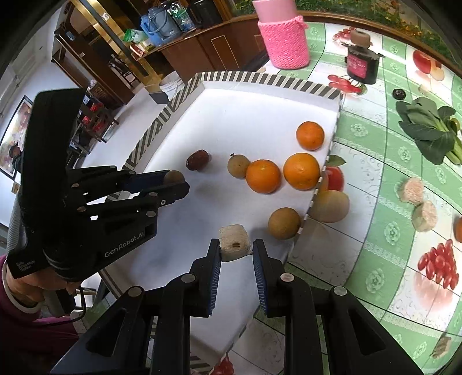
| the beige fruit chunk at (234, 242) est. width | 1.9 centimetres |
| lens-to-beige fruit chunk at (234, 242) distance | 11.1 centimetres |
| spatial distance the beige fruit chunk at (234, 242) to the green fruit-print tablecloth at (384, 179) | 16.6 centimetres |
